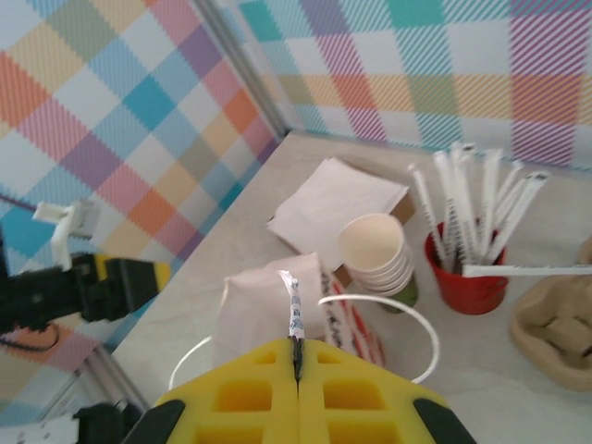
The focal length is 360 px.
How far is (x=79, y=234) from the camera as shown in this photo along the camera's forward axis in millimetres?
397

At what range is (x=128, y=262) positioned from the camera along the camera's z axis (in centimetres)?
38.2

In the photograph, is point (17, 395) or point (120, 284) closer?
point (120, 284)

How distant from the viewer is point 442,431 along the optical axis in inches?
2.10

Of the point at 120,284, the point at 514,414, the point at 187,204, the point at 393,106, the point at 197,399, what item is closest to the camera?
the point at 197,399

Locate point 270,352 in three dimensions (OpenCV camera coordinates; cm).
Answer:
(-0.5, 2.9, 8.2)

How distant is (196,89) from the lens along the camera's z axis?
851mm

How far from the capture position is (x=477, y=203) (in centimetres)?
62.9

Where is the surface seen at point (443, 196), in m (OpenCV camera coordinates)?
(0.280, -0.049, 0.667)

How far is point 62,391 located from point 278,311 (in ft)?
2.119

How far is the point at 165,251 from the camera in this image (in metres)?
0.908

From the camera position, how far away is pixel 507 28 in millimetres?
490

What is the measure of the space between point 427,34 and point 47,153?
0.698 m

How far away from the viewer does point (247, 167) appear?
102.6 centimetres

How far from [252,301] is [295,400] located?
399 millimetres

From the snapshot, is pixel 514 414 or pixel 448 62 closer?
pixel 514 414

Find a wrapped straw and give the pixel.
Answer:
(295, 314)

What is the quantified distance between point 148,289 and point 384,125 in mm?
612
